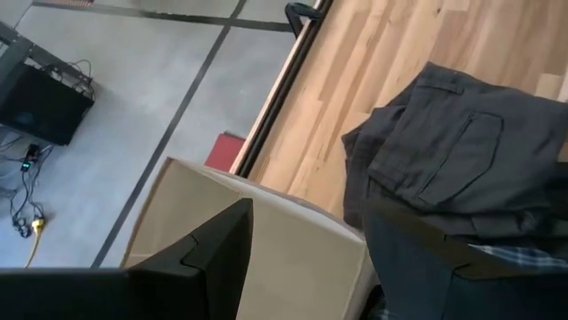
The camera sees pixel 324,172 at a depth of 52.2 cm.
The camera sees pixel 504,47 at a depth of 47.6 cm.
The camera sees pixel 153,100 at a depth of 215.3 cm.
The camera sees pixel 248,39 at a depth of 198.1 cm.
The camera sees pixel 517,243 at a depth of 32.9 cm.
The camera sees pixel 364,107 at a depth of 53.5 cm.
